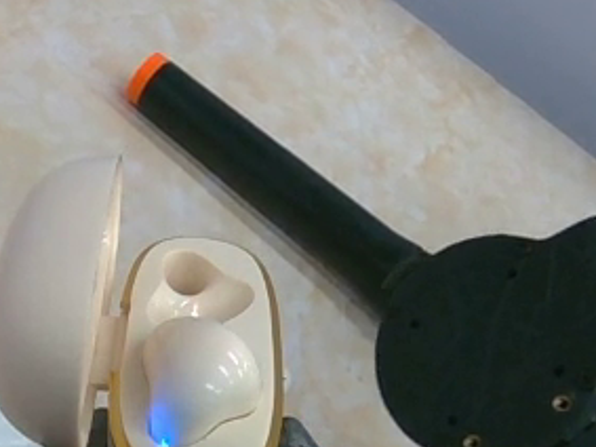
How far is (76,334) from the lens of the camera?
0.365 ft

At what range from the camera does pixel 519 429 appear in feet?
0.691

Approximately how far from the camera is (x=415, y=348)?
0.228m

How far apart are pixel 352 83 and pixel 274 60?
6.3 centimetres

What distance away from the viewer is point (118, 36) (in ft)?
1.918

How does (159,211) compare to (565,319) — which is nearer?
(565,319)

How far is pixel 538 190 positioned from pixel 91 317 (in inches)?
24.86

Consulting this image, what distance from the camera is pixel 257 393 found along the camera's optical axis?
0.119 m

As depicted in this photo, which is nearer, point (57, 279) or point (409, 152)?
point (57, 279)

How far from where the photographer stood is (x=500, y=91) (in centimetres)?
77.3

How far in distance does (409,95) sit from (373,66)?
3.5cm

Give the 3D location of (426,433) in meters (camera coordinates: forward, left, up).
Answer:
(0.220, -0.030, -0.051)

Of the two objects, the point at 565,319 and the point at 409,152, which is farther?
the point at 409,152

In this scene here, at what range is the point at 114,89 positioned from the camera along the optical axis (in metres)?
0.552

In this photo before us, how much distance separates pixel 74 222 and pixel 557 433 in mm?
132

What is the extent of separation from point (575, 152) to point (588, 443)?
1.900 feet

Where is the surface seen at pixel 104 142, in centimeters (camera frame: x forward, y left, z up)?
(52.0, 11.2, 4.6)

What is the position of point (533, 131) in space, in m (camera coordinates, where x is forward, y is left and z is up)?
(0.760, -0.183, 0.070)

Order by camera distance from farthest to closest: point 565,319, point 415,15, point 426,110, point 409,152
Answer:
point 415,15 → point 426,110 → point 409,152 → point 565,319

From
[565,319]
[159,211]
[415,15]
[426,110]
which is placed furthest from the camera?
[415,15]

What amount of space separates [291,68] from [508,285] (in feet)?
1.479

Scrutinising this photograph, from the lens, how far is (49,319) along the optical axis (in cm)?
11.1

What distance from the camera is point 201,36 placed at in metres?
0.626
